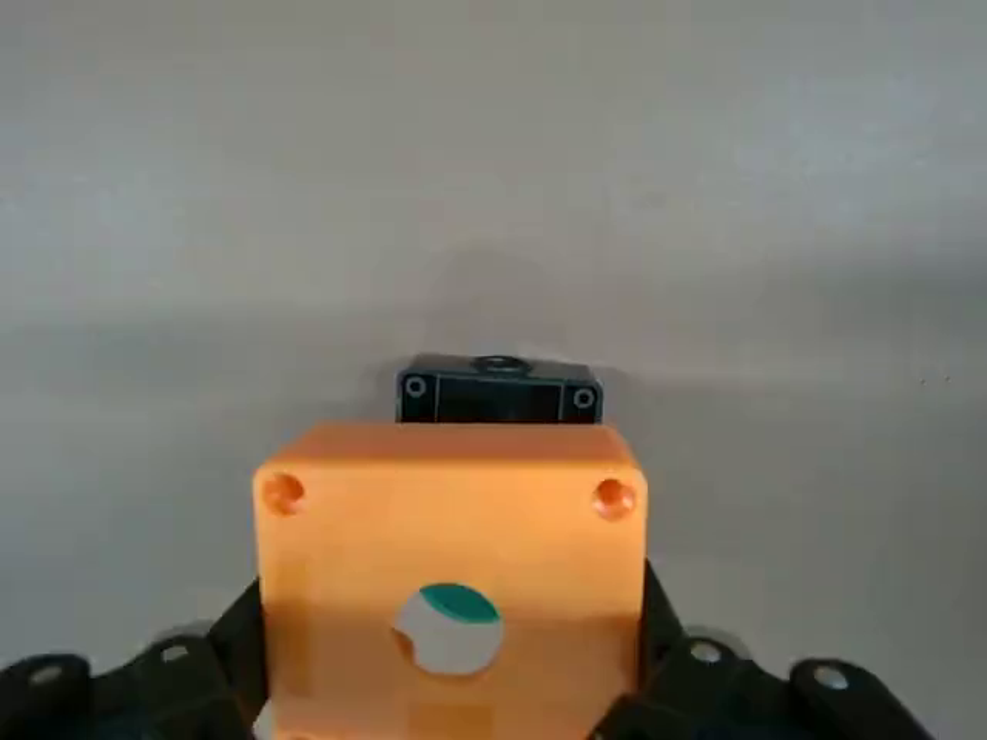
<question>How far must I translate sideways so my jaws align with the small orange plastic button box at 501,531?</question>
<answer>1.0 centimetres right</answer>
